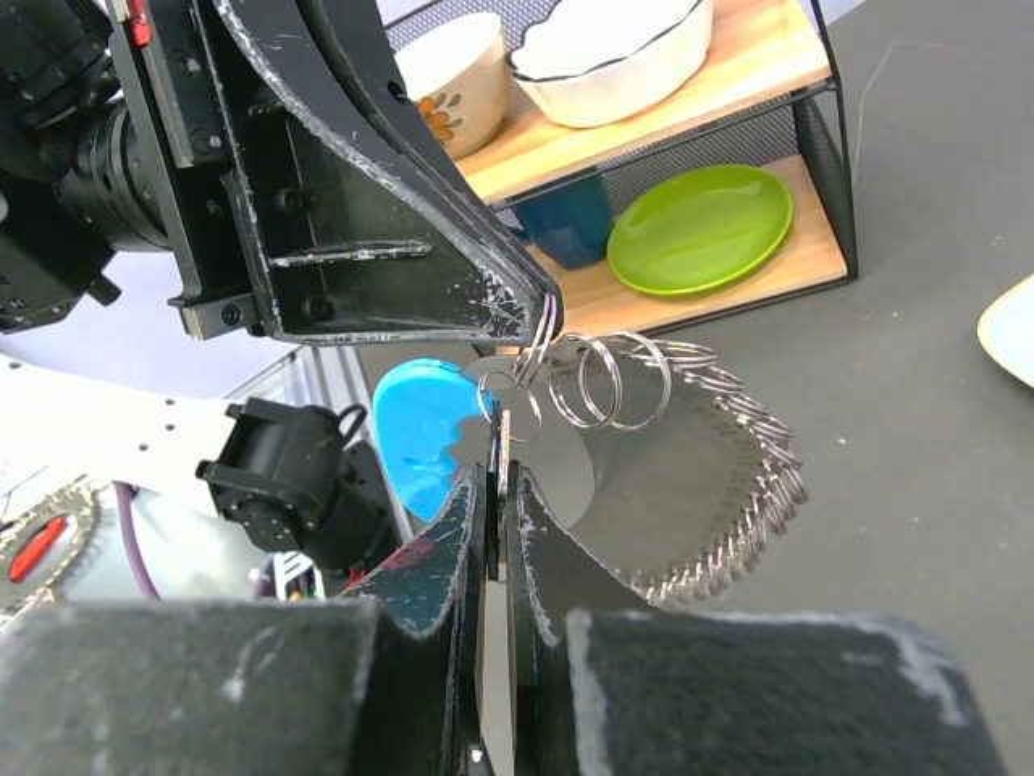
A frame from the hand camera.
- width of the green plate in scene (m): 0.151
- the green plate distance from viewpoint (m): 0.523
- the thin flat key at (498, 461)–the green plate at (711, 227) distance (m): 0.443
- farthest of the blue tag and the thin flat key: blue tag
